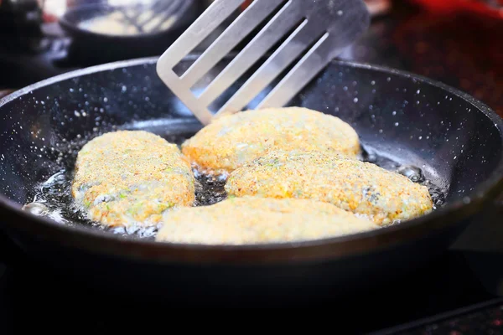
Input: In this picture, how far from the camera is the breaded fish cutlet at (x=258, y=222)?
[A] 0.230 m
[B] 0.707 m
[C] 0.403 m
[D] 0.131 m
Output: C
Input: Which lies at a shorter distance from the camera: the spot at (x=285, y=188) or the spot at (x=315, y=90)?
[A] the spot at (x=285, y=188)
[B] the spot at (x=315, y=90)
Output: A
Input: Camera-to-spot at (x=320, y=11) range?
[A] 0.126 m
[B] 0.568 m
[C] 0.344 m
[D] 0.208 m
Output: B
Input: How far off is the spot at (x=470, y=130) from whoever took this picture?
[A] 0.867 m
[B] 0.500 m
[C] 0.288 m
Output: B
Input: How far apart, point to point, are the spot at (x=315, y=90) and the breaded fish cutlet at (x=258, y=222)?
[A] 0.219 m
[B] 0.778 m
[C] 0.116 m
[D] 0.413 m
Output: A
Input: Checking: how far is the spot at (x=470, y=130) from the spot at (x=320, y=11)?
[A] 0.091 m
[B] 0.141 m
Output: B
